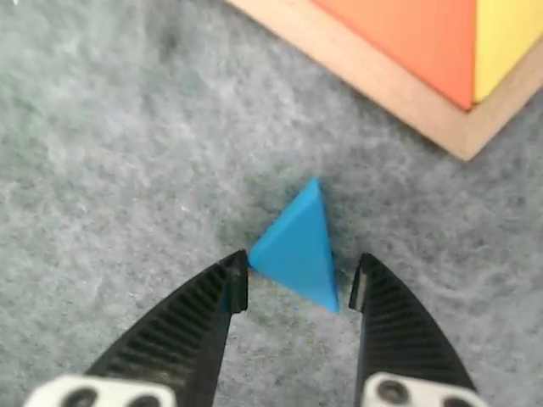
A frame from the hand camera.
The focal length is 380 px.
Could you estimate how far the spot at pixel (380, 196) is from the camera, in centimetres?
around 11.1 centimetres
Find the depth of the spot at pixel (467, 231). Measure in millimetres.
around 116 millimetres
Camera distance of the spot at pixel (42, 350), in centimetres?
around 14.7 centimetres
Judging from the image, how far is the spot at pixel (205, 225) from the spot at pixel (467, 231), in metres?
around 0.079 metres
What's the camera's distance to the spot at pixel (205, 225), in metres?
around 0.118 metres
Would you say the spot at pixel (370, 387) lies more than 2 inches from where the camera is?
yep
